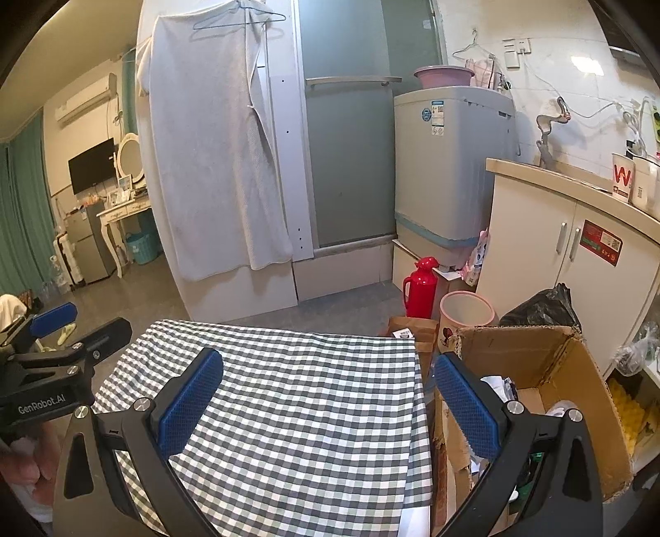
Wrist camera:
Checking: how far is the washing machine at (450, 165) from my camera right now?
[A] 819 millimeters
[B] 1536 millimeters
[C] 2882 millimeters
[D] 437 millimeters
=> A
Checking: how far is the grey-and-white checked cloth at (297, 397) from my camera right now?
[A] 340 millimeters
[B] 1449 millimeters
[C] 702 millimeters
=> A
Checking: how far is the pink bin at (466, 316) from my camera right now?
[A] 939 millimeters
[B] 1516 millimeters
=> A
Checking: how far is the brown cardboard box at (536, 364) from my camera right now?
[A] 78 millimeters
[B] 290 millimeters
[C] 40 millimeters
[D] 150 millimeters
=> B
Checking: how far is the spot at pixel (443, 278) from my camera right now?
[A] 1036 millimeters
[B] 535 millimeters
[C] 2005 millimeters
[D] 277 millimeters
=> A
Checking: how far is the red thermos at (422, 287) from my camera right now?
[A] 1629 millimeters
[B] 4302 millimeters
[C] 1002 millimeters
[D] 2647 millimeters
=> C
